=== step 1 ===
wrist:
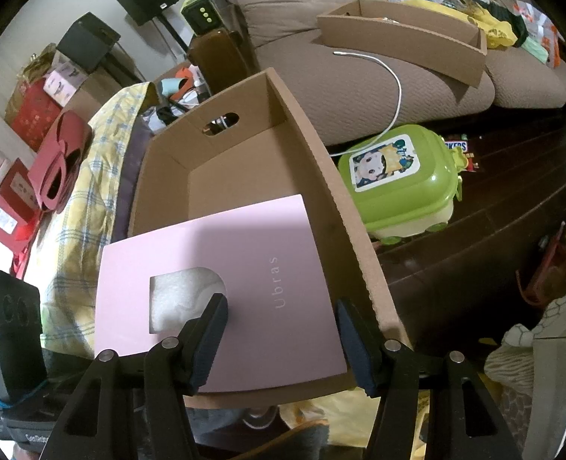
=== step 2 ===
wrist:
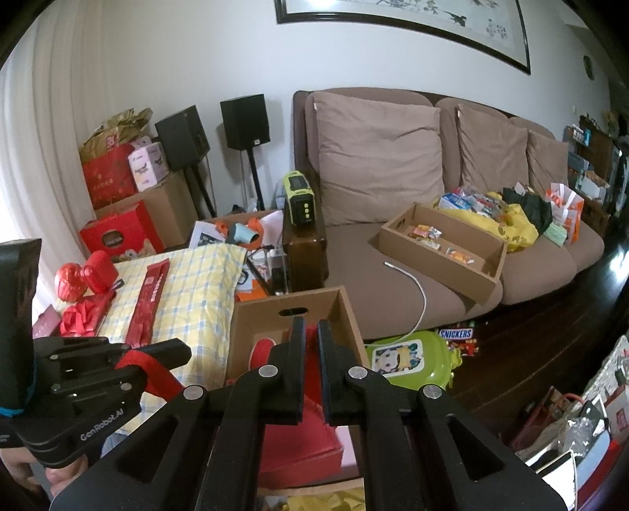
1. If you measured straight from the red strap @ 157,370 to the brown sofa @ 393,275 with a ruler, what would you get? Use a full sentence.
The distance separating the red strap @ 157,370 and the brown sofa @ 393,275 is roughly 62.0 centimetres.
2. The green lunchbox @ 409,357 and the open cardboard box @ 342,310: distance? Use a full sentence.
The straight-line distance between the green lunchbox @ 409,357 and the open cardboard box @ 342,310 is 24.9 centimetres.
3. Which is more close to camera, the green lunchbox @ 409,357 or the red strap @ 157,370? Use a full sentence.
In the depth comparison of the green lunchbox @ 409,357 and the red strap @ 157,370, the closer one is the red strap.
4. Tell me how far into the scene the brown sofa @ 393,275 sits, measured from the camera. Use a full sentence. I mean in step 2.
The distance from the camera to the brown sofa @ 393,275 comes out to 64.6 centimetres.
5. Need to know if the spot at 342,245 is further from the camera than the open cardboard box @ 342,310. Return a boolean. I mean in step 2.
true
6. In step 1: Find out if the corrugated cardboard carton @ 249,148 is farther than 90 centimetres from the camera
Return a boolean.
false
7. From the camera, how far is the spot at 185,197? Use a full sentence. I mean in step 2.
As far as I can tell, the spot at 185,197 is 94.2 centimetres from the camera.
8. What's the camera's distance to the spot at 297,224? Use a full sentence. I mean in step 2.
Along the camera's viewing axis, the spot at 297,224 is 58.0 centimetres out.
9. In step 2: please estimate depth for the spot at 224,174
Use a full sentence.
The estimated depth of the spot at 224,174 from the camera is 113.3 centimetres.
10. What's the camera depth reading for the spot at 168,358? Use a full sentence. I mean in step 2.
The distance from the camera to the spot at 168,358 comes out to 14.3 centimetres.
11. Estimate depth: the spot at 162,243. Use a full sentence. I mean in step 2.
The camera is separated from the spot at 162,243 by 85.9 centimetres.
